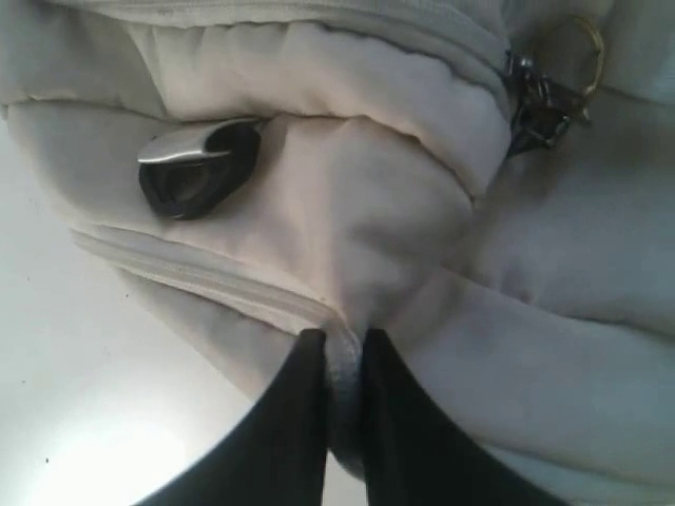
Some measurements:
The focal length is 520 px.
**Need depth of the point at x=114, y=488 from the camera. Answer in a sentence.**
Seen from the camera, the point at x=114, y=488 lies at a depth of 42.0 cm.

**Hey, which is nearer the camera, the point at x=42, y=365 or the point at x=145, y=416? Answer in a sentence.**
Of the point at x=42, y=365 and the point at x=145, y=416, the shallower in depth is the point at x=145, y=416.

**Say the depth of the point at x=450, y=455. Answer in a sentence.**
The distance from the camera to the point at x=450, y=455 is 7.0 cm.

